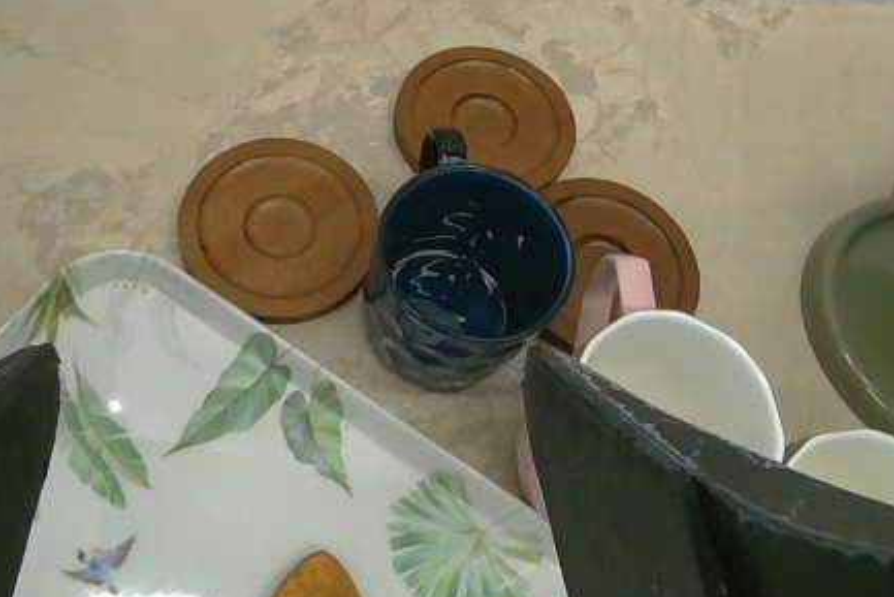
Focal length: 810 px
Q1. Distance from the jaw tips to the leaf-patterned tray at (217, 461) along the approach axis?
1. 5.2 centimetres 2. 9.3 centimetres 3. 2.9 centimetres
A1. 2

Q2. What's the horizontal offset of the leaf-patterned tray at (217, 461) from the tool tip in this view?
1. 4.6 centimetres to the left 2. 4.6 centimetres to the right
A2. 1

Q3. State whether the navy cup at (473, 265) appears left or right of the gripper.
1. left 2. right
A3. 2

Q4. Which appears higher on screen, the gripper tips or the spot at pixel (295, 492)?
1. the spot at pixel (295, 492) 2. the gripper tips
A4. 2

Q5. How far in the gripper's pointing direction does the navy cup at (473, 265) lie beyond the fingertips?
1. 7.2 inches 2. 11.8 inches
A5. 1

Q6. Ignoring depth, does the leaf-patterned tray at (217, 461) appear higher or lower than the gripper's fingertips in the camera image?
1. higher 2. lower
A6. 2

